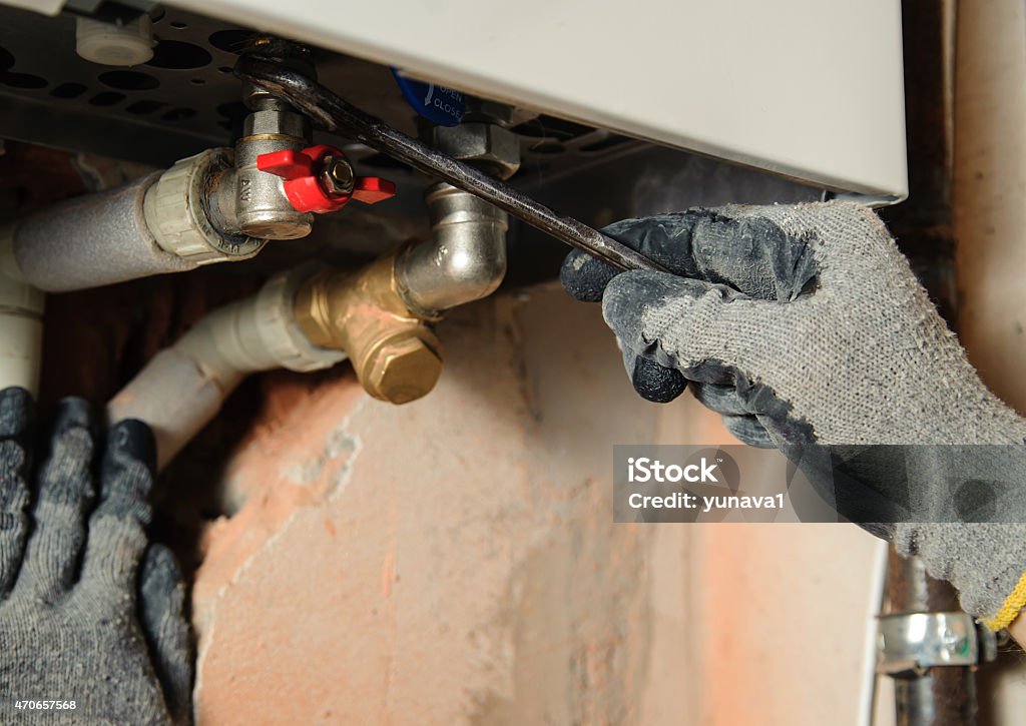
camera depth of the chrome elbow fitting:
58.9 centimetres
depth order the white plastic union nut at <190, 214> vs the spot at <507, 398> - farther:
The spot at <507, 398>
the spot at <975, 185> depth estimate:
72.5 centimetres
